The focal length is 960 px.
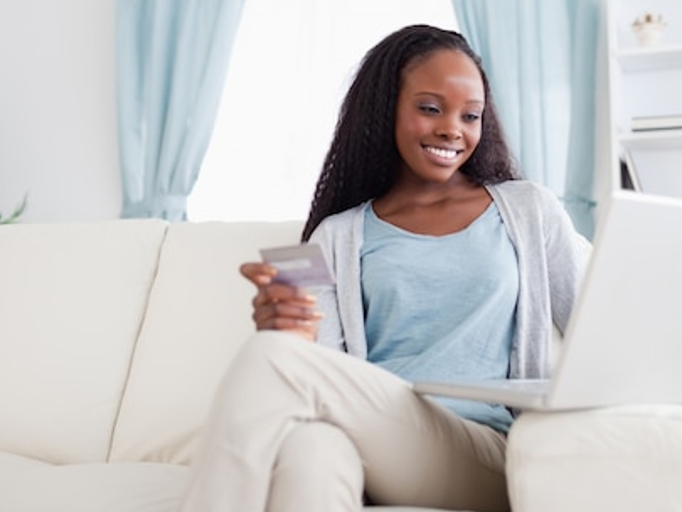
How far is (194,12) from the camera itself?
3523 millimetres

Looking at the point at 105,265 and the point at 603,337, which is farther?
the point at 105,265

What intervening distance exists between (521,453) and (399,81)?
0.90 meters

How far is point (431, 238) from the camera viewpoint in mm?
1713

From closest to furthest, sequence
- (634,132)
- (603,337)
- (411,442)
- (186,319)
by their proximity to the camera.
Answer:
(603,337) < (411,442) < (186,319) < (634,132)

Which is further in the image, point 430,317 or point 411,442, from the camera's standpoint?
point 430,317

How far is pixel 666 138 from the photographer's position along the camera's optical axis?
2.88 metres

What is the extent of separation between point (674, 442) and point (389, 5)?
258cm

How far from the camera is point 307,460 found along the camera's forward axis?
111 centimetres

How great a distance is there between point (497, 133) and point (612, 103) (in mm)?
1085

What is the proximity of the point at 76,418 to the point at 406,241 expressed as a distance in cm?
78

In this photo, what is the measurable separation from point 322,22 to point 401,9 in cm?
30

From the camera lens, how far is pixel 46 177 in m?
3.85

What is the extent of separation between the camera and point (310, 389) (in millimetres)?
1168

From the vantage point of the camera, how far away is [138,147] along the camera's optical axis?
3617 millimetres

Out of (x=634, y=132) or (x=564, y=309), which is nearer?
(x=564, y=309)

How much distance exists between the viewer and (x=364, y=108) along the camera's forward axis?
1.89 m

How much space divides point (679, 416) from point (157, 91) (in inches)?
109

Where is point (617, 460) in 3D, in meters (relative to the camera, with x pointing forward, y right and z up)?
(1.12, 0.32, -0.24)

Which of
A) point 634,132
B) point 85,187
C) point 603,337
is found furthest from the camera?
point 85,187

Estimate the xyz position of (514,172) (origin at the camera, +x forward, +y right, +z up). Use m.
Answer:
(1.93, 0.35, 0.17)

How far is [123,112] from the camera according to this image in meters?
3.62

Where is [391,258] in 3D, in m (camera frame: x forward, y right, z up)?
(1.70, 0.09, 0.00)
